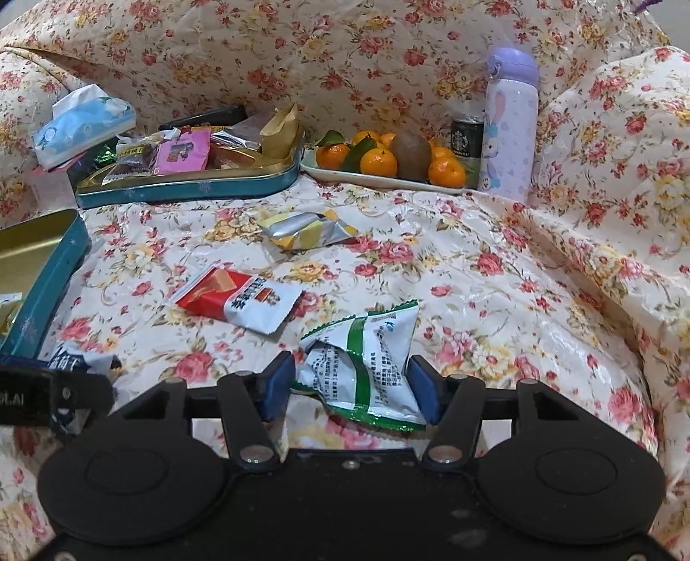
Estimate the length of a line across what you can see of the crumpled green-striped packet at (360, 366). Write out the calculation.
True span ≈ 4.6 cm
Opposite edges: (353, 316), (370, 426)
Apparent span = √((370 − 353)² + (426 − 316)²) = 111 px
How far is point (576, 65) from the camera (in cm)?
27.1
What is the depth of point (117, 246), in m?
0.241
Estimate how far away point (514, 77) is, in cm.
26.6
